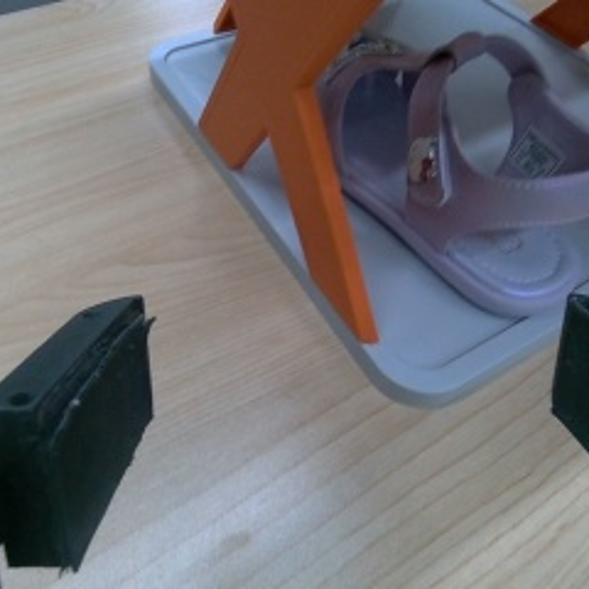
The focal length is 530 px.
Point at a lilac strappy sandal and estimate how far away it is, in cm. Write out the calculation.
Position in the image: (472, 217)
Endpoints: (400, 237), (541, 77)
Span in the image = √((541 − 400)² + (237 − 77)²) = 213 px
Actual span ≈ 8.3 cm
Distance from the camera = focal length × actual span ÷ span in the image = 530 × 8.3 ÷ 213 = 20.7 cm
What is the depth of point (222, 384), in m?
0.20
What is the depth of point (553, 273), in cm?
20.4
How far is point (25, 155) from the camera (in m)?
0.27
